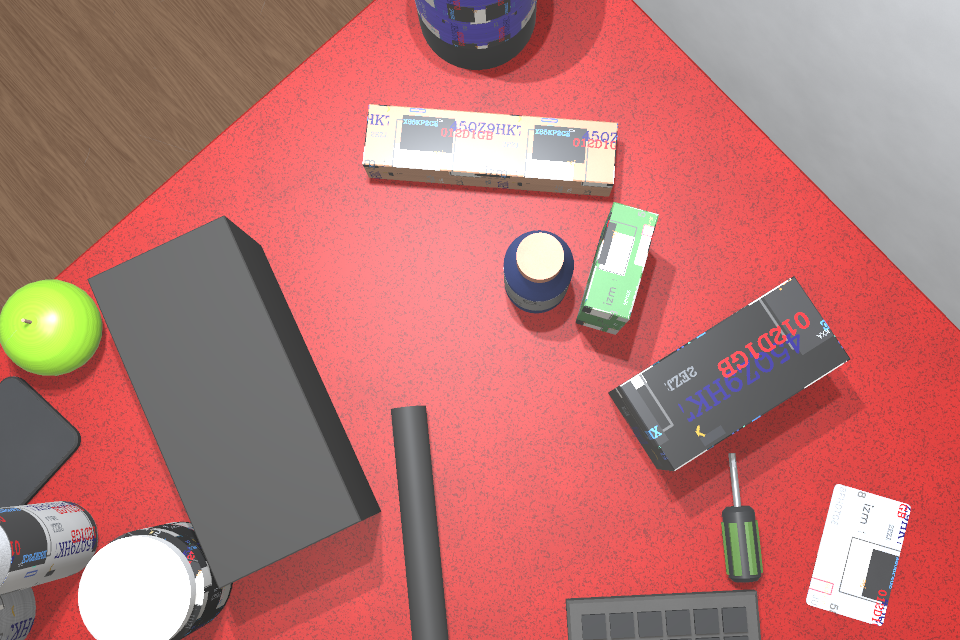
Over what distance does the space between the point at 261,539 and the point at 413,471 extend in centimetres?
12.0

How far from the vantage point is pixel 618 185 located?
740 mm

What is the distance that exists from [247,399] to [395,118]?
0.23 m

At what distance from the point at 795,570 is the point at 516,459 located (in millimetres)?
208

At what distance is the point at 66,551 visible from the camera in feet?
2.18

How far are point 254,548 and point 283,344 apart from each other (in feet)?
0.41

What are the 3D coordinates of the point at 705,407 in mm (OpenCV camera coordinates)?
(143, 55, 641)

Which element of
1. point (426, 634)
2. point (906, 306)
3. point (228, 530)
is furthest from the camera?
point (906, 306)

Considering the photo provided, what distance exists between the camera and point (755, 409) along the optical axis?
0.64 metres

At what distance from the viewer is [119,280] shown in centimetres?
64.1

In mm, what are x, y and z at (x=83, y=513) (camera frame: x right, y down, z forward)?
(-278, 135, 708)

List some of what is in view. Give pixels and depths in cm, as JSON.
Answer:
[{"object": "box", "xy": [617, 268], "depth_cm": 64.4}]

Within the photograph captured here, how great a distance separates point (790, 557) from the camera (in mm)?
703

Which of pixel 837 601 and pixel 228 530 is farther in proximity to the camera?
pixel 837 601

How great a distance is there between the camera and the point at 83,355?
0.70 metres

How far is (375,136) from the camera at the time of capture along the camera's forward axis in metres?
0.71

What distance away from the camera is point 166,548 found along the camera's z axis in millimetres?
625
